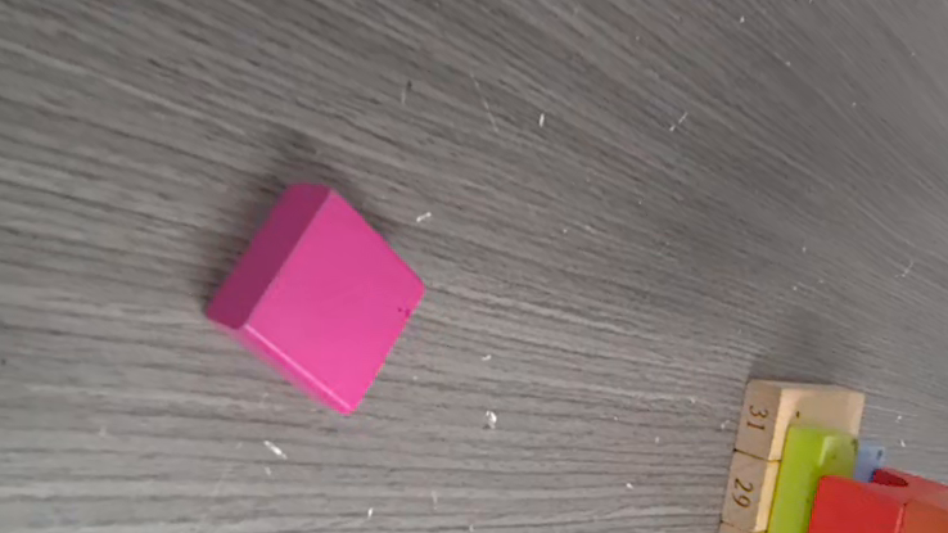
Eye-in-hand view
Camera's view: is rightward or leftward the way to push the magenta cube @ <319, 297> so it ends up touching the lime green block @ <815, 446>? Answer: Rightward
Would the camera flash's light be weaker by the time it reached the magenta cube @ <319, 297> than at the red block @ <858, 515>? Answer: No
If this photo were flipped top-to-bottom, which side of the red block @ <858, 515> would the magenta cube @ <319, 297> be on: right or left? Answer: Left
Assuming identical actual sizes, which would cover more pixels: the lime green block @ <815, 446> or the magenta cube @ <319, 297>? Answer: The magenta cube
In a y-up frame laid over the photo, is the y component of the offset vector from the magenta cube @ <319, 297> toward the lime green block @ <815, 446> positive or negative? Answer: Negative
